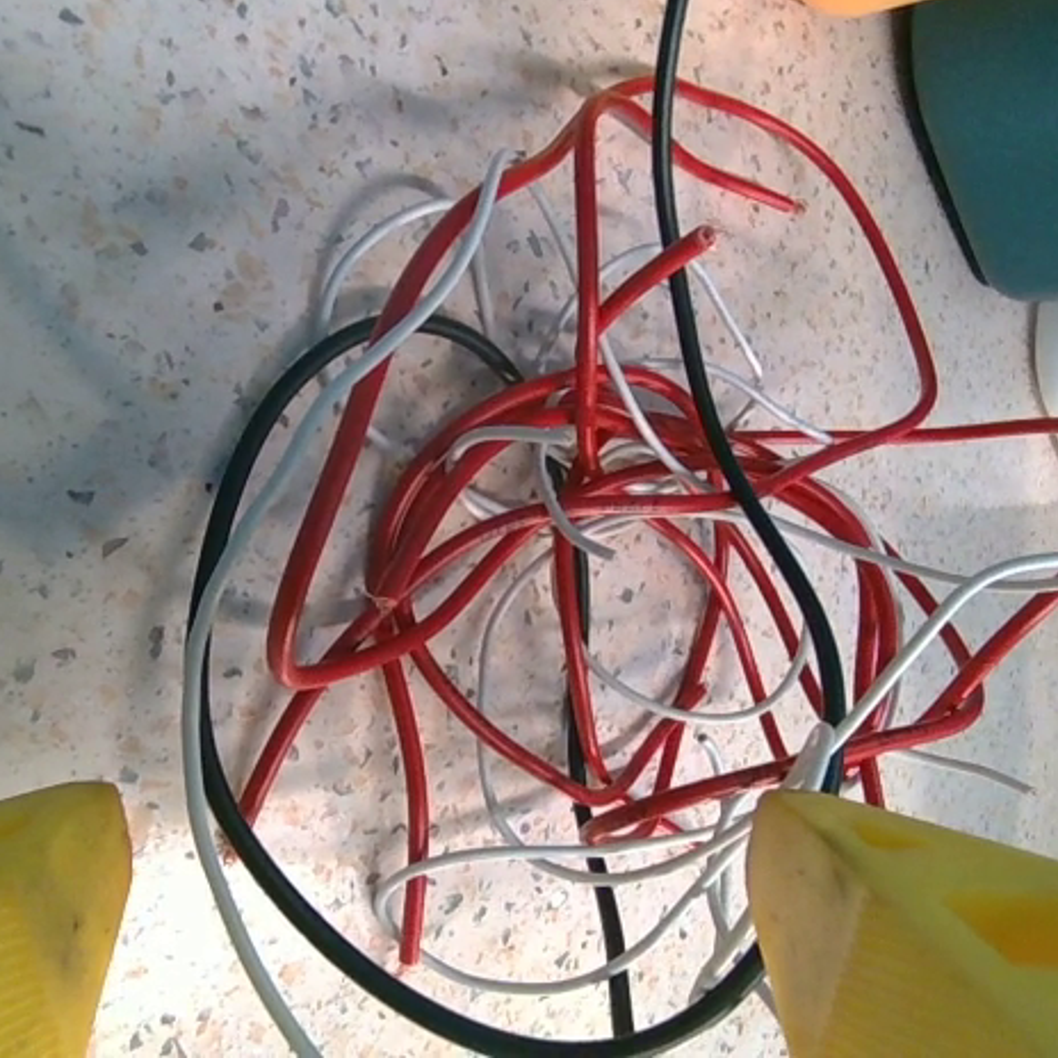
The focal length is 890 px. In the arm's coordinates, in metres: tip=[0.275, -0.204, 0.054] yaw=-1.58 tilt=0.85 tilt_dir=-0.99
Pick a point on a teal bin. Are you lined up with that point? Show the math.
Teal bin: pixel (1029, 67)
Where the gripper would land if lowered straight down: (224, 743)
Error right in the image ≈ 0.211 m
Error up in the image ≈ 0.145 m
Image right, in the arm's axes = (cos(yaw), sin(yaw)) = (cos(-1.58), sin(-1.58)) = (-0.009, -1.000)
Image up, in the arm's axes = (-sin(yaw), cos(yaw)) = (1.000, -0.009)
Move = error right × image right + error up × image up = 0.211 × (-0.009, -1.000) + 0.145 × (1.000, -0.009) = (0.143, -0.212) m
Target = tip + move = (0.275, -0.204) + (0.143, -0.212) = (0.418, -0.416) m
Distance to move = √(0.143² + (-0.212)²) = 0.256 m
Lined up (within 0.02 m)? 0.256 ≥ 0.02, so no
